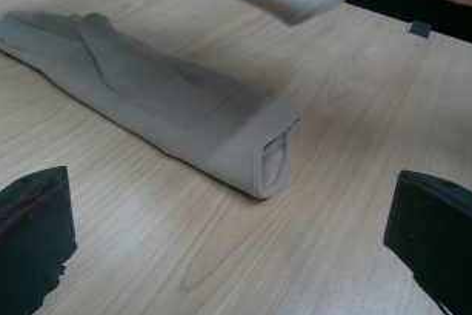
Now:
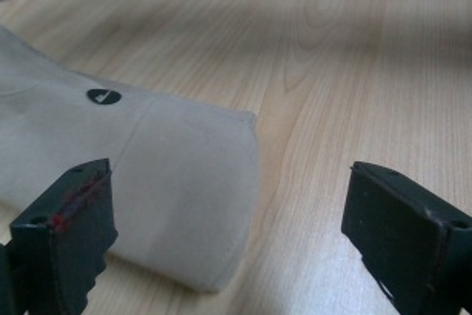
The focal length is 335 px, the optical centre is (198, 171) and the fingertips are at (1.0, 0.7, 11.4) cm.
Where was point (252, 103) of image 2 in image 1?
[302, 102]
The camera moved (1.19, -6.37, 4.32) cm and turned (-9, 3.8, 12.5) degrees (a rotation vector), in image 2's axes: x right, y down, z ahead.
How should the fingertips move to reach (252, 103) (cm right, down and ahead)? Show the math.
In image 1: (302, 102)
Lens distortion: small
With the camera's turn undone = (302, 102) rotated by (9, -3.8, -12.5) degrees = (259, 27)
Parallax in y = 27 - 103 = -76 px
Pixels from centre = 27 - 171 = -144 px
Depth = (focal length × move down - pixels from centre × move ahead) / parallax = (335 × (-6.37) - (-144) × 4.32) / (-76) = (-2133.95 - (-622.08)) / (-76) = -1511.87 / (-76) = 19.9 cm
Right of the camera = (x - centre x) × depth / focal length = (252 - 198) × 19.9 / 335 = 3.2 cm
Down from the camera = (y - centre y) × depth / focal length = (103 - 171) × 19.9 / 335 = -4.0 cm
From the fingertips = (right, down, depth) - fingertips = (3.2, -4.0, 19.9) - (1.0, 0.7, 11.4) = (2.2, -4.7, 8.5) cm
Would the fingertips close on that exact spot? no
